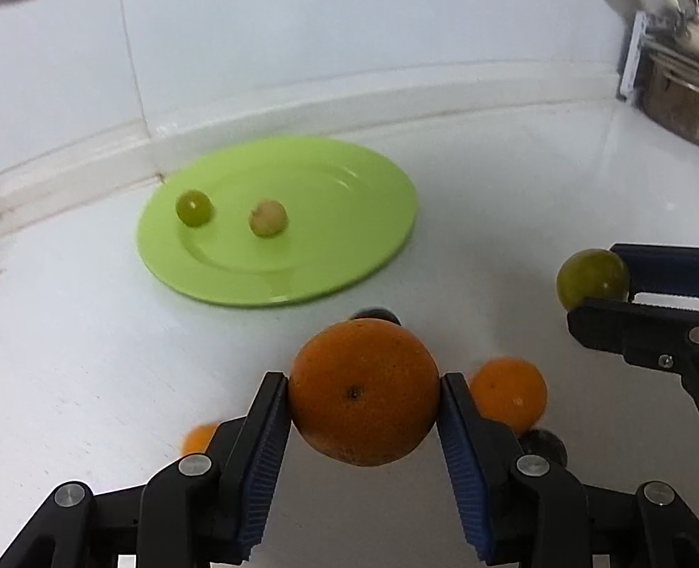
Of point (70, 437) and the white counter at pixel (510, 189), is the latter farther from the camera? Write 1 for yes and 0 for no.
1
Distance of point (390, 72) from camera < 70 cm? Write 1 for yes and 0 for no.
1
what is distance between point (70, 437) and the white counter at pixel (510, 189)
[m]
0.395 m
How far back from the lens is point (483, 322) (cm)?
26.4 cm
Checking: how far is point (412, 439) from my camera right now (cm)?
10.3 cm
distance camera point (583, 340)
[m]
0.131 m
